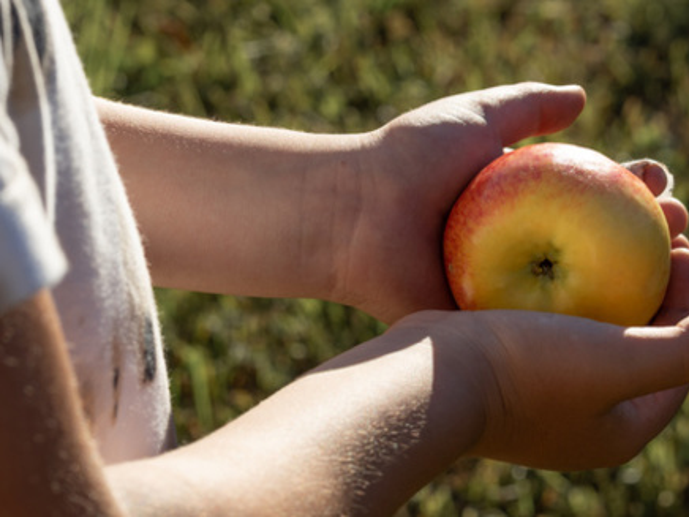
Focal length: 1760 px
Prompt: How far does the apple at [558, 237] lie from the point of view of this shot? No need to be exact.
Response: Around 58 cm

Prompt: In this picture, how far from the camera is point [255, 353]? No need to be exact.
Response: Around 83 cm

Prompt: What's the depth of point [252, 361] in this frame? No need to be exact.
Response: Around 82 cm

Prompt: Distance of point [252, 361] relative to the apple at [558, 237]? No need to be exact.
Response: Around 27 cm

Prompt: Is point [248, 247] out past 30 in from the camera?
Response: No

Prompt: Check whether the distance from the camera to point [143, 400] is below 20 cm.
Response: No

